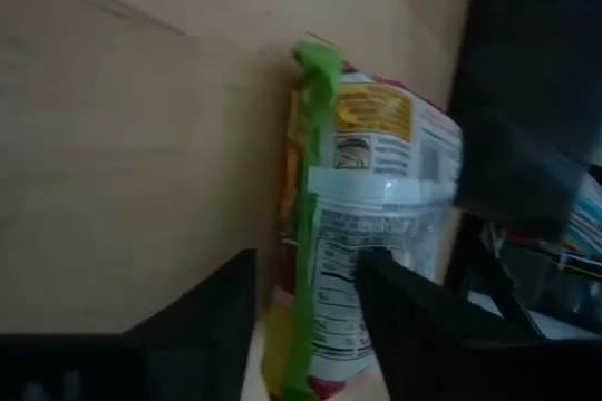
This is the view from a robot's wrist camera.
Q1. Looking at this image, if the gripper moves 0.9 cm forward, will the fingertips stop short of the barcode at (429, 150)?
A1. Yep

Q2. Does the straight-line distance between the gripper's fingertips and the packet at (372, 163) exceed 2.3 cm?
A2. Yep

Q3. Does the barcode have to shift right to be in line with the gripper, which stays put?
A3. Nope

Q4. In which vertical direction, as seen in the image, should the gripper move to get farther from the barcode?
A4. Down

